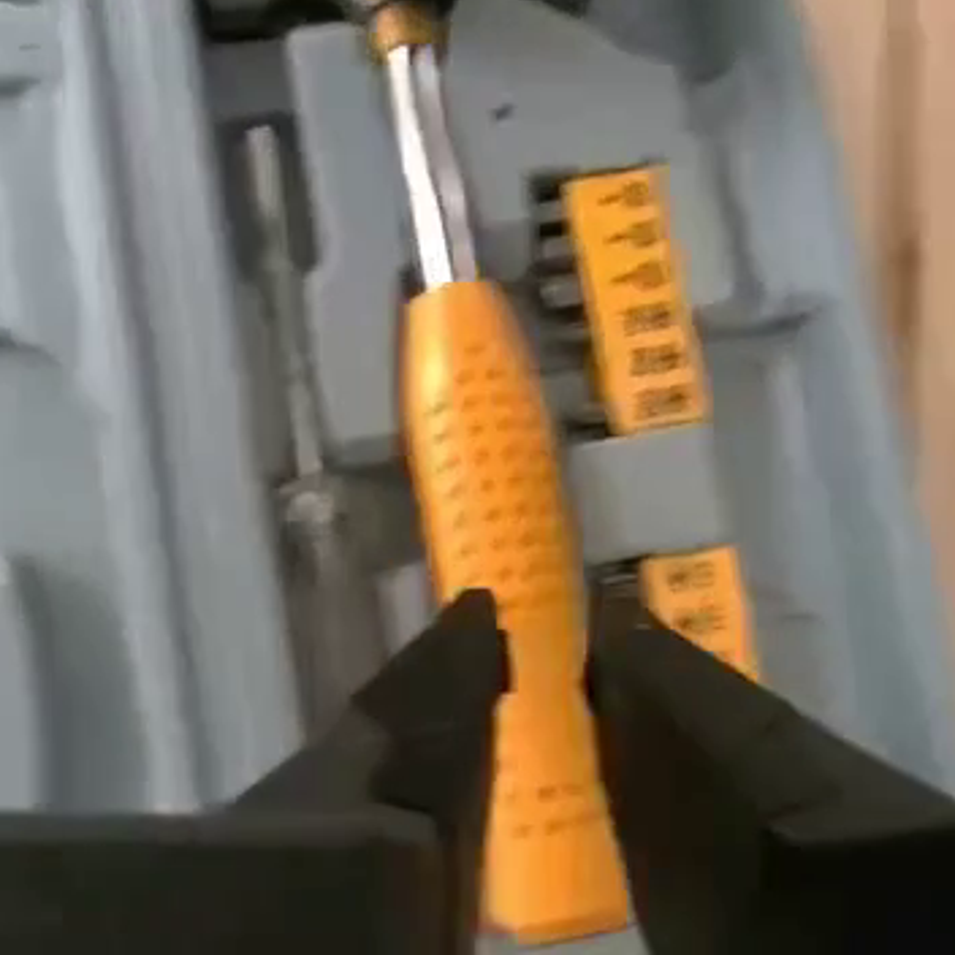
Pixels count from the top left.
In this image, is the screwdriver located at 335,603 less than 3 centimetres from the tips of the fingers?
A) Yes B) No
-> B) No
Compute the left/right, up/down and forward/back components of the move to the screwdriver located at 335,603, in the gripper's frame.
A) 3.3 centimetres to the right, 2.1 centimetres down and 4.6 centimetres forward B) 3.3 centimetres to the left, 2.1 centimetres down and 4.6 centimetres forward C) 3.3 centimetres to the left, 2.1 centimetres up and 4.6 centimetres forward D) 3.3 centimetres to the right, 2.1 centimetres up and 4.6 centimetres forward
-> B) 3.3 centimetres to the left, 2.1 centimetres down and 4.6 centimetres forward
